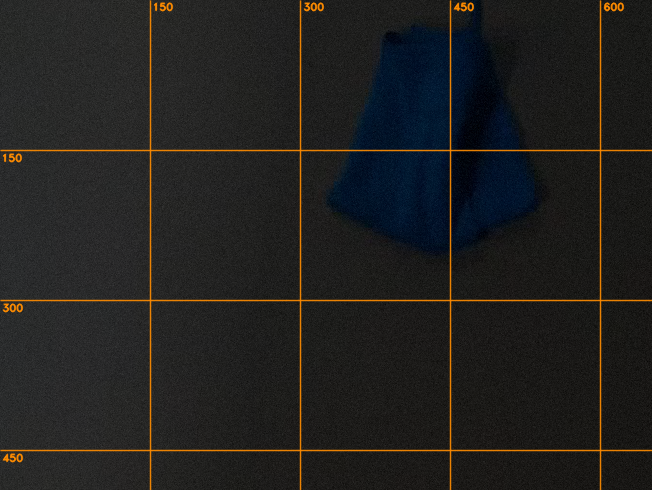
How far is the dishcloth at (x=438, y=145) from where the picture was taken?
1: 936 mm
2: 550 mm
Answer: 2: 550 mm
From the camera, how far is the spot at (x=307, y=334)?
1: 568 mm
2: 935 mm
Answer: 1: 568 mm
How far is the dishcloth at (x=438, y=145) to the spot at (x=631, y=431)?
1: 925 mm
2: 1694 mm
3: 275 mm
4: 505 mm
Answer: 3: 275 mm
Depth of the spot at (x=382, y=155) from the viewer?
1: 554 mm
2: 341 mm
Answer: 1: 554 mm
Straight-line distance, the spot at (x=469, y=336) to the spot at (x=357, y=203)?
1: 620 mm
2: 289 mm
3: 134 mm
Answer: 3: 134 mm
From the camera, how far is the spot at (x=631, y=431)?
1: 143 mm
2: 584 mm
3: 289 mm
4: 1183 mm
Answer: 2: 584 mm
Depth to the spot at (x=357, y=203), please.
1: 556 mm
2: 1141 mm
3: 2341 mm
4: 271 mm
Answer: 1: 556 mm
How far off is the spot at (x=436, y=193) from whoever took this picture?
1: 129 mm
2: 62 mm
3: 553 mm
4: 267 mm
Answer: 3: 553 mm
